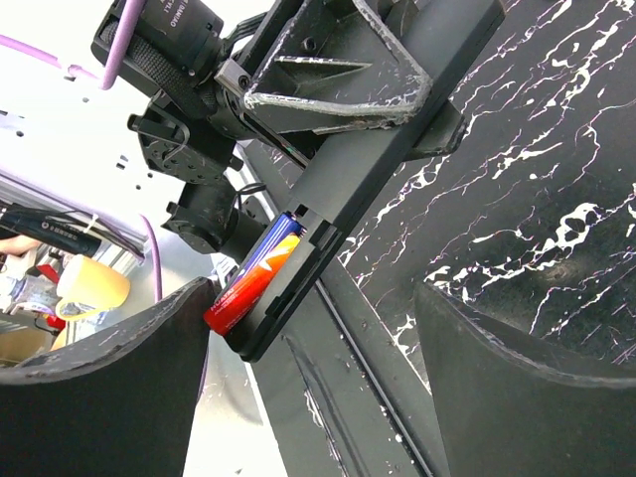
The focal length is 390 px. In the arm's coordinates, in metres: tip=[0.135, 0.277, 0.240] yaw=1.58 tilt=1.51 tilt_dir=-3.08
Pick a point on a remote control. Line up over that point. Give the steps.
Remote control: pixel (397, 139)
Where the gripper would land: (317, 293)
Error right in the picture ≈ 0.051 m
Error up in the picture ≈ 0.030 m
Picture right, in the arm's axes = (cos(yaw), sin(yaw)) = (cos(1.58), sin(1.58)) = (-0.009, 1.000)
Picture up, in the arm's axes = (-sin(yaw), cos(yaw)) = (-1.000, -0.009)
Move = error right × picture right + error up × picture up = 0.051 × (-0.009, 1.000) + 0.030 × (-1.000, -0.009) = (-0.030, 0.051) m
Goal = tip + move = (0.135, 0.277) + (-0.030, 0.051) = (0.105, 0.328) m
Distance to move = √((-0.030)² + 0.051²) = 0.059 m
Lined up to begin with (within 0.02 m)? 0.059 ≥ 0.02, so no
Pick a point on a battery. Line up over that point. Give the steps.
Battery: pixel (253, 278)
Where the gripper would land: (317, 293)
Error right in the picture ≈ -0.007 m
Error up in the picture ≈ -0.003 m
Picture right, in the arm's axes = (cos(yaw), sin(yaw)) = (cos(1.58), sin(1.58)) = (-0.009, 1.000)
Picture up, in the arm's axes = (-sin(yaw), cos(yaw)) = (-1.000, -0.009)
Move = error right × picture right + error up × picture up = -0.007 × (-0.009, 1.000) + (-0.003) × (-1.000, -0.009) = (0.003, -0.007) m
Goal = tip + move = (0.135, 0.277) + (0.003, -0.007) = (0.138, 0.270) m
Distance to move = √(0.003² + (-0.007)²) = 0.008 m
Lined up to begin with (within 0.02 m)? 0.008 < 0.02, so yes
